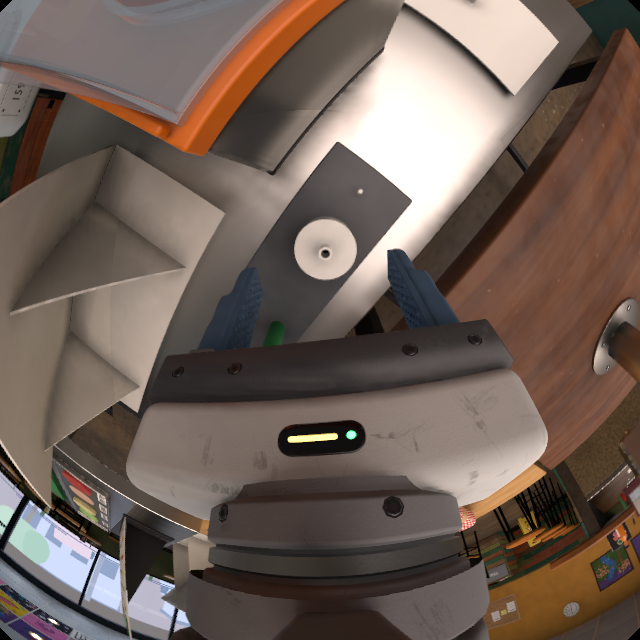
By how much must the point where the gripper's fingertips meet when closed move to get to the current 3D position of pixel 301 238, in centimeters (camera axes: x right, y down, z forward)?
(-1.9, -4.5, 7.7)

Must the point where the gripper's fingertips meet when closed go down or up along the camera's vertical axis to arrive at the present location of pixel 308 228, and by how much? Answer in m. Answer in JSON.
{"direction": "up", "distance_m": 0.054}

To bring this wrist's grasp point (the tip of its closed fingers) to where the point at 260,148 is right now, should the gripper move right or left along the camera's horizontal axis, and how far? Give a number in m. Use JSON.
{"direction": "left", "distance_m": 0.042}

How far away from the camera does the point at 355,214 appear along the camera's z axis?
258 millimetres

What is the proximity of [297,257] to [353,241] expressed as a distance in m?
0.054

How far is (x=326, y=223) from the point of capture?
231 millimetres

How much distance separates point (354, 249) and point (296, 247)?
54 mm

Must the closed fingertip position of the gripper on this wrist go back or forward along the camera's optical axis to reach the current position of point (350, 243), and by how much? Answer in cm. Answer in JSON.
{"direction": "forward", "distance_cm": 7.8}

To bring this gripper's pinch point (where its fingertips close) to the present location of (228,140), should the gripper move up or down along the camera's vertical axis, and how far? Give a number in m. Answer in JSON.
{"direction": "up", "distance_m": 0.058}

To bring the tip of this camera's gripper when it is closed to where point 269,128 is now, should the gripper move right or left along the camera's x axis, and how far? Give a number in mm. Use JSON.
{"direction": "left", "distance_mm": 34}

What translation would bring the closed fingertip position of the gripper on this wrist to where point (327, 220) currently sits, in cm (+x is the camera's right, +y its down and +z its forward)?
(0.5, -6.0, 6.9)

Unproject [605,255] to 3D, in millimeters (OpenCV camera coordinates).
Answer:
(350, -79, 185)

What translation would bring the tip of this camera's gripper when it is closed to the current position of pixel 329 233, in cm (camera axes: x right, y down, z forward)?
(0.7, -4.9, 7.4)

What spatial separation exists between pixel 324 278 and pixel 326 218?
5.8 cm

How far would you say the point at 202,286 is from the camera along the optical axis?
0.999 ft

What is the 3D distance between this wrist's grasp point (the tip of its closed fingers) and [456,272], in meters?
0.139

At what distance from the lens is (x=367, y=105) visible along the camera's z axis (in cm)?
21.1

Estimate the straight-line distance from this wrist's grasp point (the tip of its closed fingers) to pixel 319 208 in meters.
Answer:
0.127

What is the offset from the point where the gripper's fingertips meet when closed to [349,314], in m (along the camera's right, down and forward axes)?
(0.033, 0.023, 0.157)

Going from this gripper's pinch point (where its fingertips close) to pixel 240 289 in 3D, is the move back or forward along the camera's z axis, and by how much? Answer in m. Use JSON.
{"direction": "back", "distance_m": 0.024}
